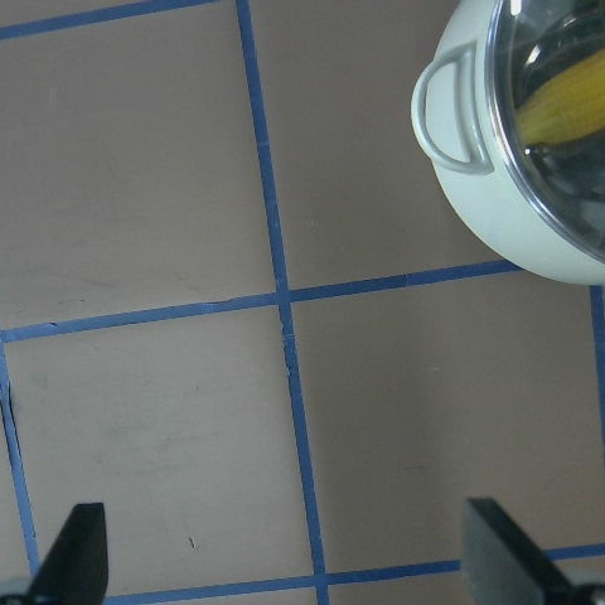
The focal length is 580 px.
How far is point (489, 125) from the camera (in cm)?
31.6
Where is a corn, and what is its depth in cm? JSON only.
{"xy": [587, 100], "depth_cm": 35.5}
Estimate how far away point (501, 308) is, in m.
0.45
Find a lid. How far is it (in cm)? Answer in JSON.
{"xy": [560, 56], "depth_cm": 38.1}
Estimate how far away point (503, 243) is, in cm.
38.2
